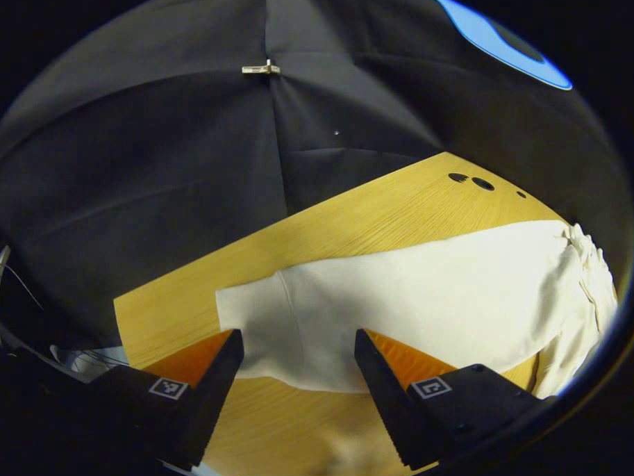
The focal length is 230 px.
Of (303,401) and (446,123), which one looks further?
(446,123)

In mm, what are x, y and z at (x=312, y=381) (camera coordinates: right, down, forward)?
(-1, 116, 128)

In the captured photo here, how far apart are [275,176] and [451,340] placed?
546 mm

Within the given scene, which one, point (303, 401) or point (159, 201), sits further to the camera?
point (159, 201)

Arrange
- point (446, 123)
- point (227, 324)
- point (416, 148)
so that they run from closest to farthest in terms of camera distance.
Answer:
1. point (227, 324)
2. point (446, 123)
3. point (416, 148)

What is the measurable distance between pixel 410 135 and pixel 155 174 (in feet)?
2.109

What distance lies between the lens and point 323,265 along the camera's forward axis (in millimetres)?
205

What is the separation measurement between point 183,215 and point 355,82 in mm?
591

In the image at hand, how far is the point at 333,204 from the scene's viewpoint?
295 millimetres

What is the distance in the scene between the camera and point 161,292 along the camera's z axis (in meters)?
0.175

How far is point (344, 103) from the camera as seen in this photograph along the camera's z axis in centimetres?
46.1

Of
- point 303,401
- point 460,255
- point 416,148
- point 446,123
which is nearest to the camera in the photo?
point 303,401

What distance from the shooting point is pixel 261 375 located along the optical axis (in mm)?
131

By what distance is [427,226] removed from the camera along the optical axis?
0.263 meters

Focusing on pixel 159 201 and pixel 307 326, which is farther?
pixel 159 201

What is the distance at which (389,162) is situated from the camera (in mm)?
540

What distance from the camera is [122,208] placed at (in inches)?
15.83

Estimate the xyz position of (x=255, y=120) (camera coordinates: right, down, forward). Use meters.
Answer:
(-0.142, -0.323, 0.452)

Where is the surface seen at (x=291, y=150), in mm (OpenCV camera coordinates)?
(-62, -255, 528)

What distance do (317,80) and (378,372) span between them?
2.018 feet

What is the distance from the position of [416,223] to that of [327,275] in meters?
0.150

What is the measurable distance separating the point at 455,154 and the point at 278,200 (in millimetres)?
509

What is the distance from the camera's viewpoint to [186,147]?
416 millimetres
